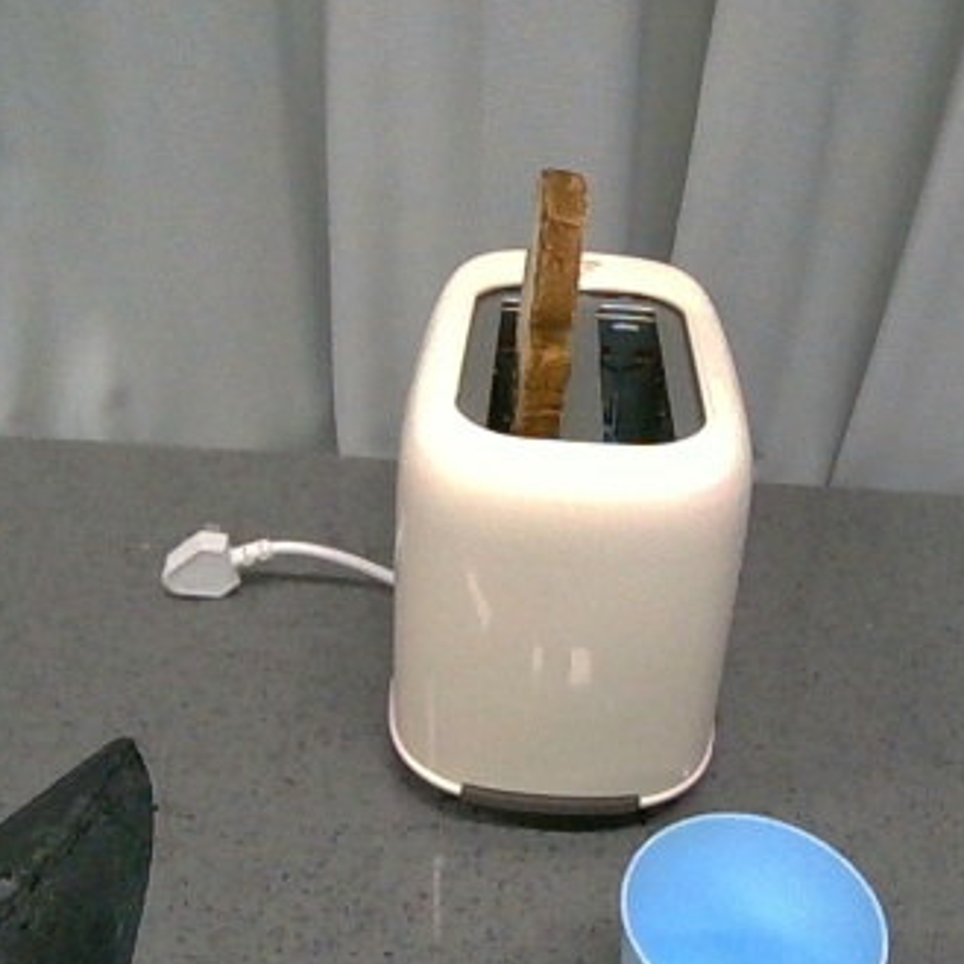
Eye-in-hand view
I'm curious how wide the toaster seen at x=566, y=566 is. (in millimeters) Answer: Roughly 126 mm.
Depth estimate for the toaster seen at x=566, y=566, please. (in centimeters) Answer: Roughly 41.0 cm.
